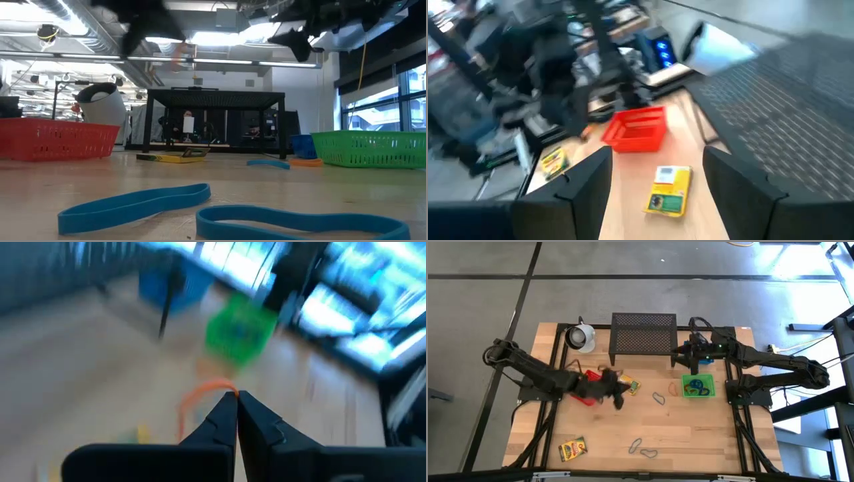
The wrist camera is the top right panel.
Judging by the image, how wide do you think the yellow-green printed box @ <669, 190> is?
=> about 7.0 cm
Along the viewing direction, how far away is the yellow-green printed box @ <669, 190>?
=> about 39.8 cm
